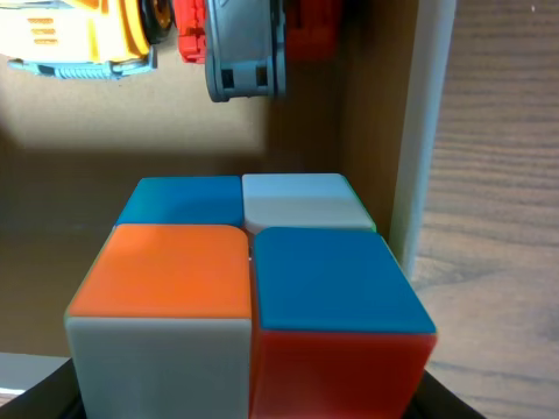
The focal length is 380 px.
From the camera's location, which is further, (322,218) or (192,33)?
(192,33)

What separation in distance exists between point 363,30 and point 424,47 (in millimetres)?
69

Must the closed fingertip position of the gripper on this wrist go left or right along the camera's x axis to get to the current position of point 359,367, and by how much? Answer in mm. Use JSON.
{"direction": "right", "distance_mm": 20}

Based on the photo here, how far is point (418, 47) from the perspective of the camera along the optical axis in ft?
0.281

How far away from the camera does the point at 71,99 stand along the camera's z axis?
0.552ft

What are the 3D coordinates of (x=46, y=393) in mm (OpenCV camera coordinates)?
(-37, 30, 57)

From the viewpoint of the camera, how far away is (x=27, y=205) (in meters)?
0.187

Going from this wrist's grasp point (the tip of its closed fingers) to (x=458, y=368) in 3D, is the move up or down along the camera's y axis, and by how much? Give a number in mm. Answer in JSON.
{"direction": "down", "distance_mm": 54}

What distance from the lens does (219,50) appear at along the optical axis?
0.103 m

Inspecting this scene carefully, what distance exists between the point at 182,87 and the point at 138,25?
0.042 metres

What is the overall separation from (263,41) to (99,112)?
105 mm

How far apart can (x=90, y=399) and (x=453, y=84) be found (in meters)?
0.171

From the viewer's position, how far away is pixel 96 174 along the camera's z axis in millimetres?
181

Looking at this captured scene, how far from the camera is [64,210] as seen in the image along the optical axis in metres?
0.187

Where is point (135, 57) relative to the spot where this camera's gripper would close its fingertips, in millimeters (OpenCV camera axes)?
(-44, -90, 38)

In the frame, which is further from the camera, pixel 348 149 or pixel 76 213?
pixel 76 213

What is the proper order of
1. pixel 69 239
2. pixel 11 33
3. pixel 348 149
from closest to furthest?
pixel 11 33, pixel 348 149, pixel 69 239

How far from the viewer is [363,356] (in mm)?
55

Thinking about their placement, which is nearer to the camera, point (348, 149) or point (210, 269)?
point (210, 269)

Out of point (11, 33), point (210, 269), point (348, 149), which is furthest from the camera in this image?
point (348, 149)

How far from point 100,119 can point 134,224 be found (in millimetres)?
125

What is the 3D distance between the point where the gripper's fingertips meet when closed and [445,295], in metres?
0.142

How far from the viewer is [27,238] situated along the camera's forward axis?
0.595 ft

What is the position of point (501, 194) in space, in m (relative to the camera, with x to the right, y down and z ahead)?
(0.101, -0.007, 0.182)

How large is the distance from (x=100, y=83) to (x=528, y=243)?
21.4cm

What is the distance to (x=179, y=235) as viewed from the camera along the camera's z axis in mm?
67

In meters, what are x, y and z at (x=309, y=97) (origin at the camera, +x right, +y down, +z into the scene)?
(0.013, -0.049, 0.166)
